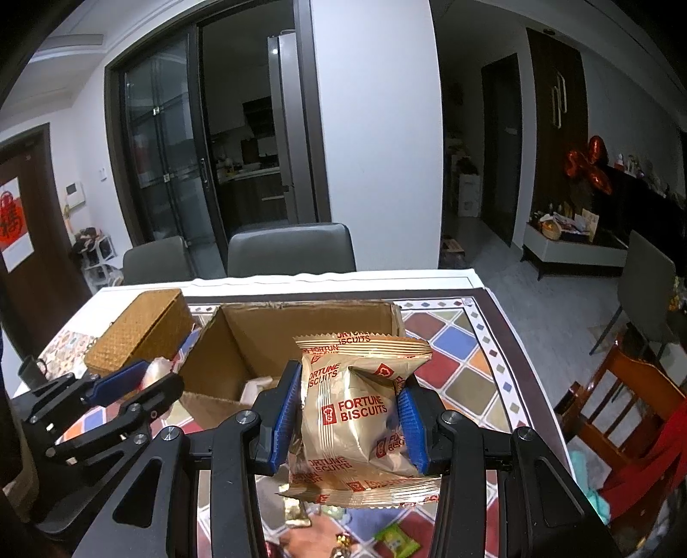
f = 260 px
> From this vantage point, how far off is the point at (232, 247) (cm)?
72.2 cm
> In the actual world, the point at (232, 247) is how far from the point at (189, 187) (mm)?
1122 mm
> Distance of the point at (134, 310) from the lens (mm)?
448 mm
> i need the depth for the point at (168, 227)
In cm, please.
156.0 cm
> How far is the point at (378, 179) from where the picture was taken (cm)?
123.8 cm
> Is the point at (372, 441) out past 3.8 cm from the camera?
yes
